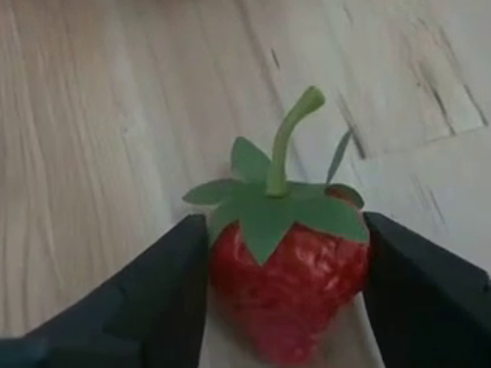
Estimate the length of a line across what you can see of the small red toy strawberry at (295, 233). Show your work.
Physical size ≈ 3.4 cm
Edge pixels: (216, 290), (355, 191)
Size in the image = sqrt((355 - 216)^2 + (290 - 191)^2) = 171 px
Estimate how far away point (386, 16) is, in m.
0.14
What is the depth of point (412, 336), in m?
0.08
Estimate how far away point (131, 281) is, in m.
0.07
